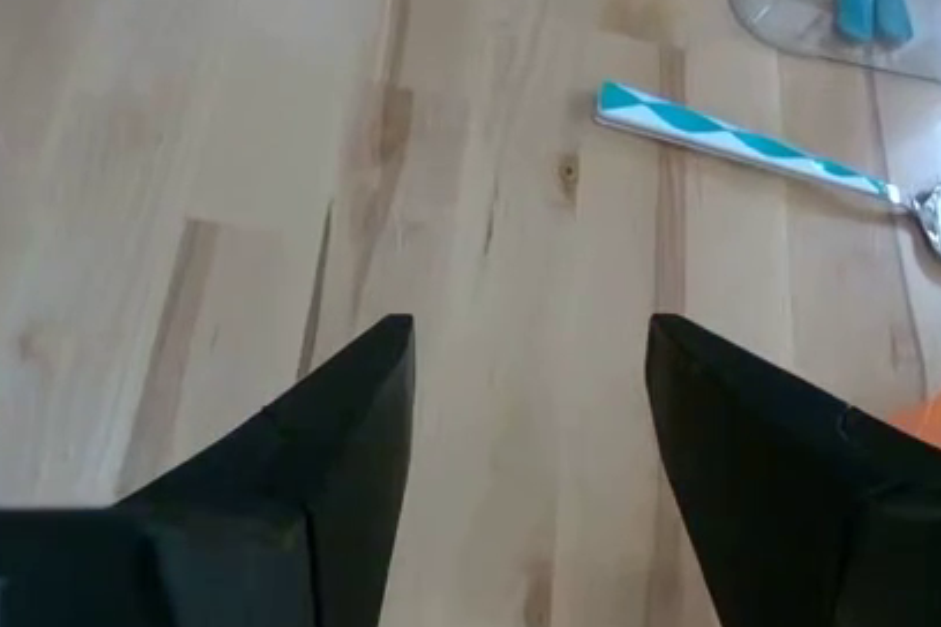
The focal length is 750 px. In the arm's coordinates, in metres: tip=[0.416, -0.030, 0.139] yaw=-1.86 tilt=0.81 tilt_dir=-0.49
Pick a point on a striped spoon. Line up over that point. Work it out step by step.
Striped spoon: pixel (829, 174)
Going straight down, the gripper lands at: (417, 465)
Gap right in the picture ≈ 0.156 m
Gap up in the picture ≈ 0.113 m
Picture right, in the arm's axes = (cos(yaw), sin(yaw)) = (cos(-1.86), sin(-1.86)) = (-0.285, -0.958)
Picture up, in the arm's axes = (-sin(yaw), cos(yaw)) = (0.958, -0.285)
Move = gap right × picture right + gap up × picture up = 0.156 × (-0.285, -0.958) + 0.113 × (0.958, -0.285) = (0.064, -0.182) m
Goal = tip + move = (0.416, -0.030) + (0.064, -0.182) = (0.480, -0.212) m
Distance to move = √(0.064² + (-0.182)²) = 0.193 m
Lined up before the move (within 0.02 m)? 0.193 ≥ 0.02, so no
